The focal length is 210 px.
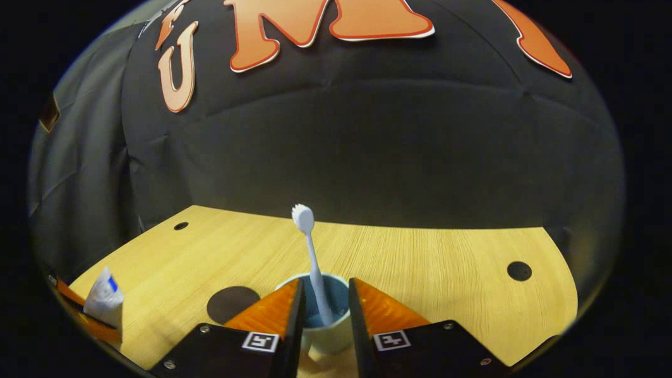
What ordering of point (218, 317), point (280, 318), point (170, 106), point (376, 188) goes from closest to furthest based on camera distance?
point (280, 318) < point (218, 317) < point (376, 188) < point (170, 106)

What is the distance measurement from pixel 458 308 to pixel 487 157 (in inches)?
9.80

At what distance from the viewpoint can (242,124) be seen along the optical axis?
365mm

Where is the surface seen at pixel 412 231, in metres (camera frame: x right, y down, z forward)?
(0.149, 0.090, 0.363)

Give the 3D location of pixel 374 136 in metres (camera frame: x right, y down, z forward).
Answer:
(0.060, -0.091, 0.298)

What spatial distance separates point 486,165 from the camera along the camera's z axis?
0.254 m

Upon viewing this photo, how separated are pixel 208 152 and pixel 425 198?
1.701 ft

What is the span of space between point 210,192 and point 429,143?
611mm

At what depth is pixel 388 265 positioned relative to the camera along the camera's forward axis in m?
0.288

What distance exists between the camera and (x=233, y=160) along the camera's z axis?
1.415 feet

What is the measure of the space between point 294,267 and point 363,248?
0.126 m

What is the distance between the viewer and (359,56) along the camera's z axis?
0.760ft

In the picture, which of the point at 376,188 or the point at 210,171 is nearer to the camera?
the point at 376,188

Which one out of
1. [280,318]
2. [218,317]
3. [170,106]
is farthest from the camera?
[170,106]

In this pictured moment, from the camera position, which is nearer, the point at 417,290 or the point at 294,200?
the point at 417,290

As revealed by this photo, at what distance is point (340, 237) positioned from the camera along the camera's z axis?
1.257 feet

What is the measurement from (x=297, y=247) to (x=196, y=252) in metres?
0.247

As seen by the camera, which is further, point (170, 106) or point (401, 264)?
point (170, 106)

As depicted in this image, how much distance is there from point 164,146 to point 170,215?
33.2 cm

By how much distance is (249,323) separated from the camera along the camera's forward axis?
0.251 feet

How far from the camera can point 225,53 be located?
0.896ft

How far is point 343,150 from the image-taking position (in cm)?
32.9

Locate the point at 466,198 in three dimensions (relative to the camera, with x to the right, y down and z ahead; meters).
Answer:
(0.226, 0.016, 0.297)
